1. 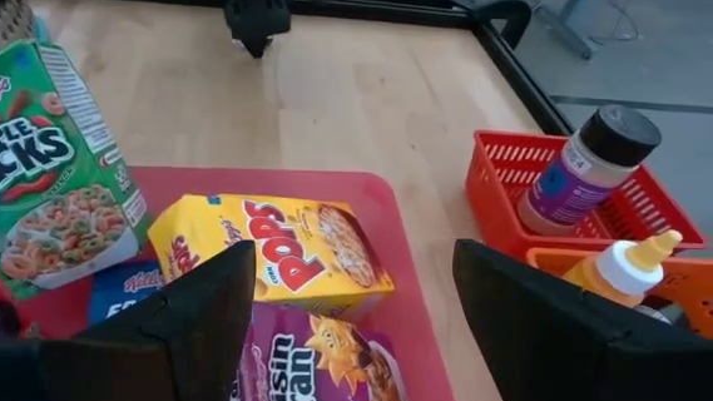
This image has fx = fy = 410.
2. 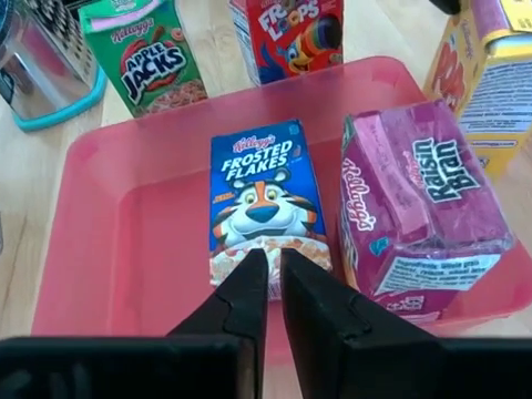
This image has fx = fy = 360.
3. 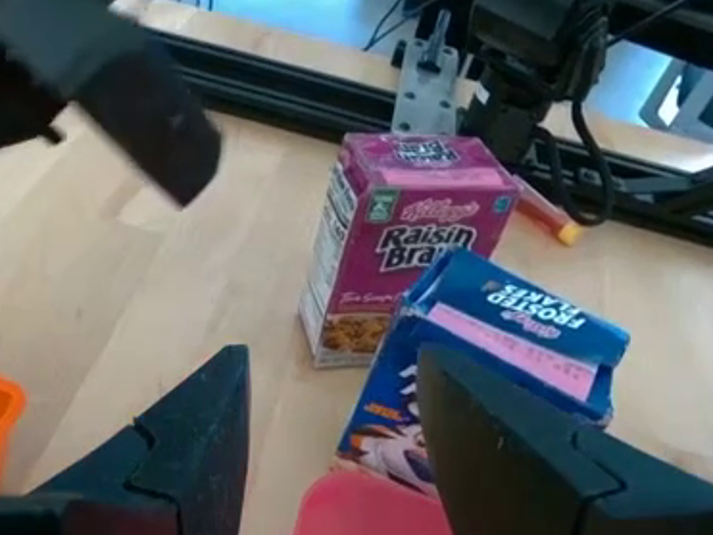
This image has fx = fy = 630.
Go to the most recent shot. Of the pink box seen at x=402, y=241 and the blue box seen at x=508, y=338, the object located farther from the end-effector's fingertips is the pink box.
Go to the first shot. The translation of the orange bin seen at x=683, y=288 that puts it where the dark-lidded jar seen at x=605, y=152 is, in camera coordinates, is 6.7 centimeters left, 9.8 centimeters up and 1.4 centimeters back.
